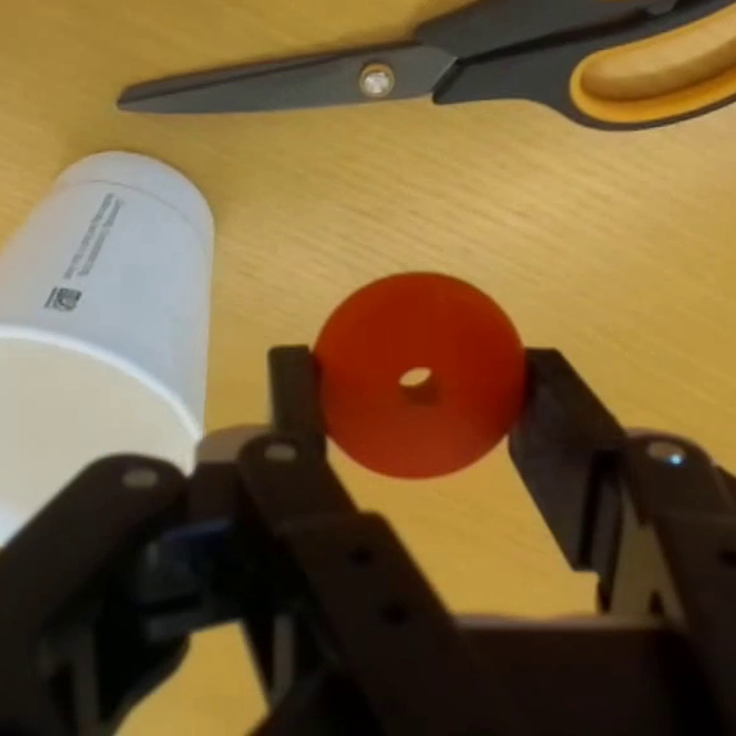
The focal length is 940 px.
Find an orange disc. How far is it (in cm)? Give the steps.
Position in the image: (417, 349)
Endpoints: (407, 273), (436, 476)
Size in the image = √((436 − 407)² + (476 − 273)²) = 205 px
Actual size ≈ 3.5 cm
Distance from the camera = focal length × actual size ÷ size in the image = 940 × 3.5 ÷ 205 = 16.0 cm
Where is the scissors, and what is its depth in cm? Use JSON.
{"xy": [514, 48], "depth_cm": 26.7}
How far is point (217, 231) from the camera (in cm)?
32.8
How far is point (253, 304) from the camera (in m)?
0.346
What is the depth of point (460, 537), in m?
0.413
